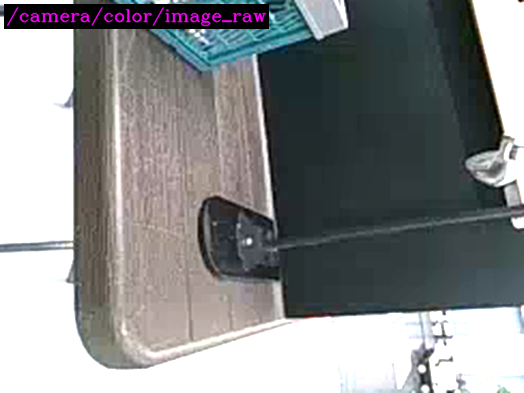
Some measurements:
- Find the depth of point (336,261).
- Looks like 0.567 m.
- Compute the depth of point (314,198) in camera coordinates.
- 0.586 m or so.
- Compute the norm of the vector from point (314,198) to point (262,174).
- Looks like 0.075 m.
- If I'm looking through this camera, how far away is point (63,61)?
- 1.262 m or so.
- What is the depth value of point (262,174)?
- Roughly 0.614 m.
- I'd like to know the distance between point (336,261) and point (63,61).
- Somewhere around 1.061 m.
